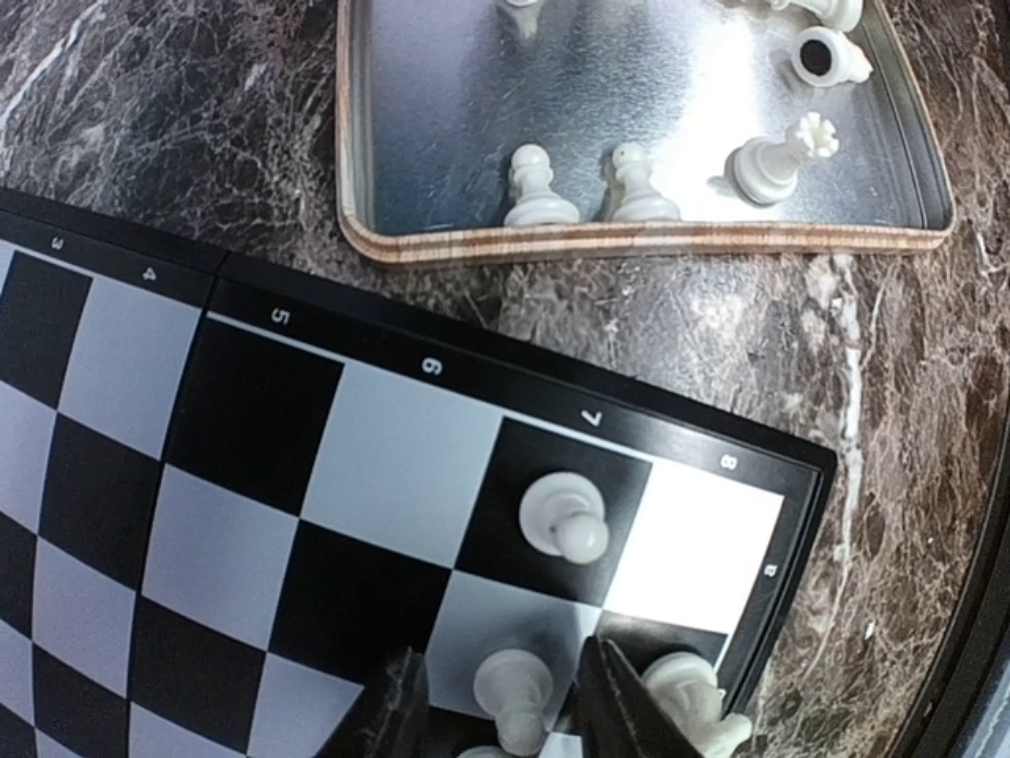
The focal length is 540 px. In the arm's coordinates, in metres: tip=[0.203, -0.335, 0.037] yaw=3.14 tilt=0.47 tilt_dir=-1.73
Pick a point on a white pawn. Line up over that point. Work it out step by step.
White pawn: at (573, 537)
Where the gripper would land: (502, 660)
Error right in the image ~ 0.010 m
Error up in the image ~ 0.029 m
Image right, in the arm's axes = (cos(yaw), sin(yaw)) = (cos(3.14), sin(3.14)) = (-1.000, 0.002)
Image up, in the arm's axes = (-sin(yaw), cos(yaw)) = (-0.002, -1.000)
Move = error right * image right + error up * image up = 0.010 * (-1.000, 0.002) + 0.029 * (-0.002, -1.000) = (-0.010, -0.029) m
New position = tip + move = (0.203, -0.335) + (-0.010, -0.029) = (0.193, -0.364) m
Distance to move = sqrt((-0.010)**2 + (-0.029)**2) = 0.031 m
Lined up before moving (within 0.02 m)? 0.031 >= 0.02, so no
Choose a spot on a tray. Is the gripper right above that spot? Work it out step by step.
Tray: at (447, 82)
Where the gripper would land: (502, 660)
Error right in the image ~ -0.009 m
Error up in the image ~ 0.128 m
Image right, in the arm's axes = (cos(yaw), sin(yaw)) = (cos(3.14), sin(3.14)) = (-1.000, 0.002)
Image up, in the arm's axes = (-sin(yaw), cos(yaw)) = (-0.002, -1.000)
Move = error right * image right + error up * image up = -0.009 * (-1.000, 0.002) + 0.128 * (-0.002, -1.000) = (0.009, -0.128) m
New position = tip + move = (0.203, -0.335) + (0.009, -0.128) = (0.212, -0.463) m
Distance to move = sqrt(0.009**2 + (-0.128)**2) = 0.128 m
Lined up (within 0.02 m)? 0.128 >= 0.02, so no
